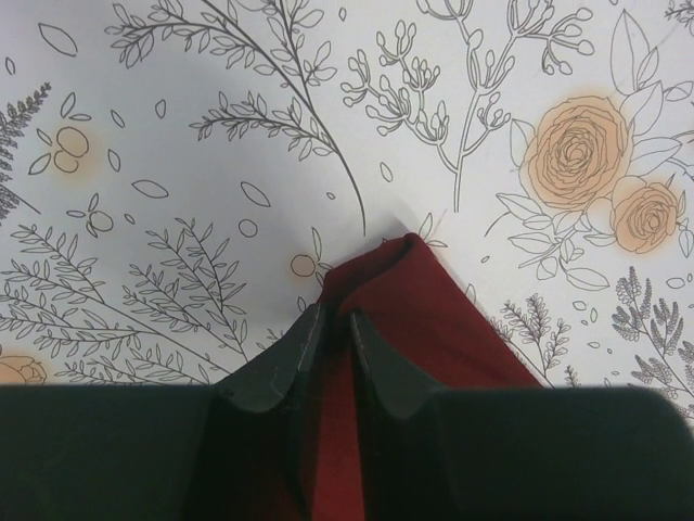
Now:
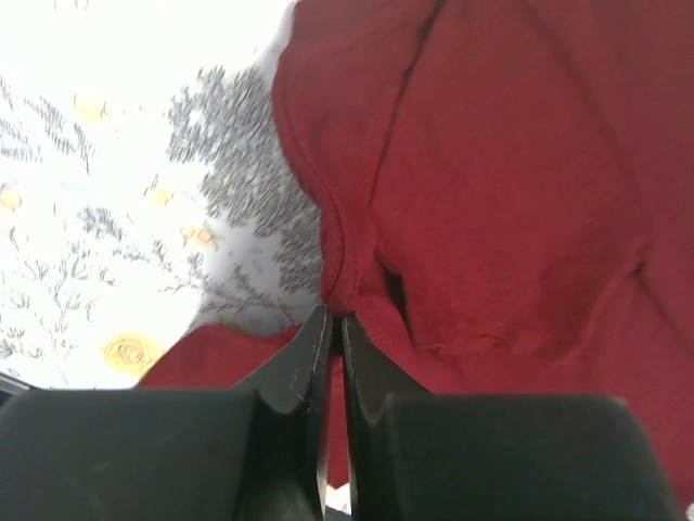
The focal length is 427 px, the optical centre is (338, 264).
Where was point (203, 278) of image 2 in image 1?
out of view
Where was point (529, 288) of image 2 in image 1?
out of view
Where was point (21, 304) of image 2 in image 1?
out of view
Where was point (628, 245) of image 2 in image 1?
out of view
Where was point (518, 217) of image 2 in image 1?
out of view
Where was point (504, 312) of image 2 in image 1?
out of view
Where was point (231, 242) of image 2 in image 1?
out of view
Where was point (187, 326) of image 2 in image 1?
out of view
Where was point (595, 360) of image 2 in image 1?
out of view
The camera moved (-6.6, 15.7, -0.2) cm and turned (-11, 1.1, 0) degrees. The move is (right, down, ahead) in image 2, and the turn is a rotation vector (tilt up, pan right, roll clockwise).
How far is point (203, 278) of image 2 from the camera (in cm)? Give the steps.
Match in image 1: out of view, so can't triangulate
Depth by eye ≈ 23.6 cm
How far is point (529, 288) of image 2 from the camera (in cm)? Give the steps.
Match in image 1: out of view, so can't triangulate
Depth by eye ≈ 26.8 cm
